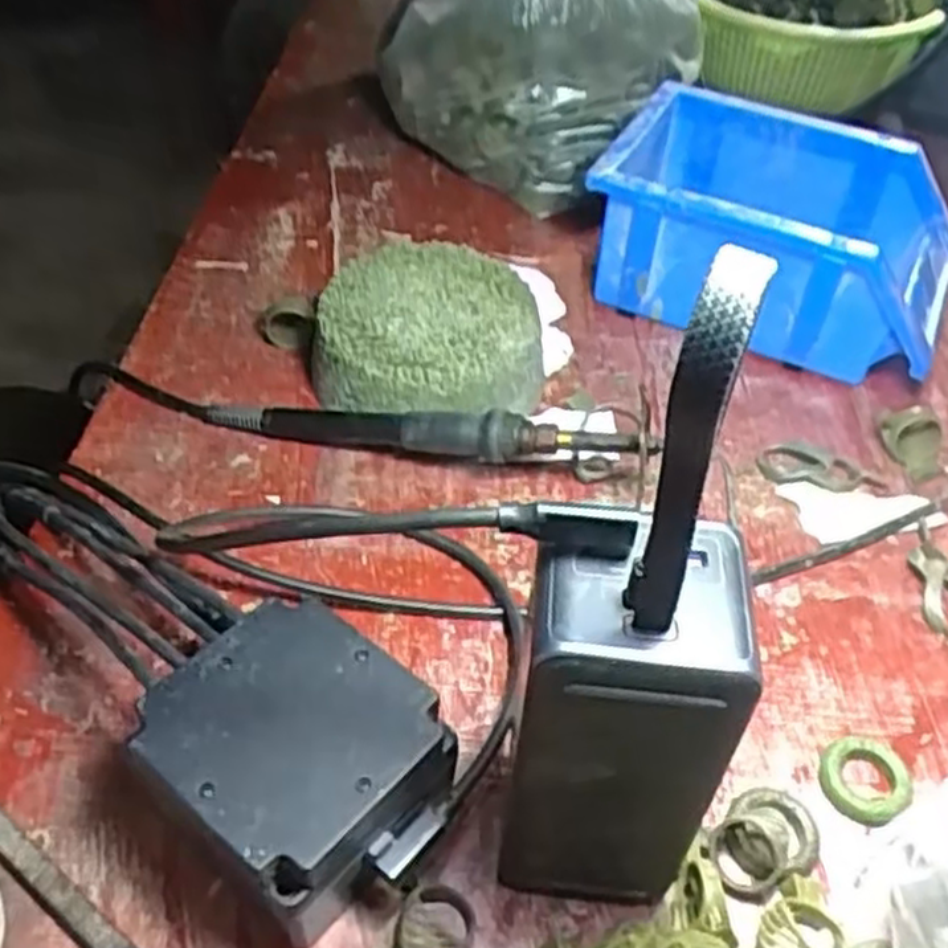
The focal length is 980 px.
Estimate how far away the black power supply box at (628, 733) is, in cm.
28.3
